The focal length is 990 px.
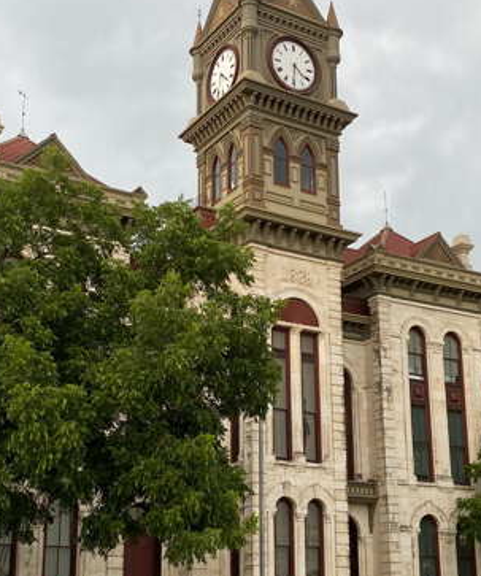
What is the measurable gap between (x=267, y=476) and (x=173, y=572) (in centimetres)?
443

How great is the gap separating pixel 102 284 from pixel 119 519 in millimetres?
5882

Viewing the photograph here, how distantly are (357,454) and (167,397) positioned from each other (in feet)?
64.3

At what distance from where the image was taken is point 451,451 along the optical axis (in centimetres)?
4081

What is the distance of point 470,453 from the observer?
41.1 m

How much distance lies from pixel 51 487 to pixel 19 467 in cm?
142

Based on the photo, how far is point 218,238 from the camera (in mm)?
25683

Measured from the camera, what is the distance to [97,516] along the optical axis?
21297mm

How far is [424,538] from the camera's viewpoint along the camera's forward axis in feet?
128

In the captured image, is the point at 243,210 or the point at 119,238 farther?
the point at 243,210

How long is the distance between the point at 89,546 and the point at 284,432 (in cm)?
1412

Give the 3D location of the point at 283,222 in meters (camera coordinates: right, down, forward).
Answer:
(1.57, -2.39, 36.32)

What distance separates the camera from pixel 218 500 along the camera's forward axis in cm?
2094

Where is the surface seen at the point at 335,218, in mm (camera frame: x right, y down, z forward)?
(3724, -2740, 38811)

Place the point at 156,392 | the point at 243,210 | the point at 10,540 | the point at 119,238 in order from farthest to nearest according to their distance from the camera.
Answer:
the point at 243,210, the point at 10,540, the point at 119,238, the point at 156,392

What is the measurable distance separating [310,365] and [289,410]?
2.20m

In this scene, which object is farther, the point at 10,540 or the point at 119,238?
the point at 10,540

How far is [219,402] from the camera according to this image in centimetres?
2539

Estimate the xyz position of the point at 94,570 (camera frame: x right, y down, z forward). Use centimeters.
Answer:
(-451, 871, 3078)

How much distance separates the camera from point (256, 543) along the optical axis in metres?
32.9

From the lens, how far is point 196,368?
73.4ft

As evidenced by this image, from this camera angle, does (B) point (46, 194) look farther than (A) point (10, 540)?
No

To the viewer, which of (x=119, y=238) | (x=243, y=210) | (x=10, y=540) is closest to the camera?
(x=119, y=238)
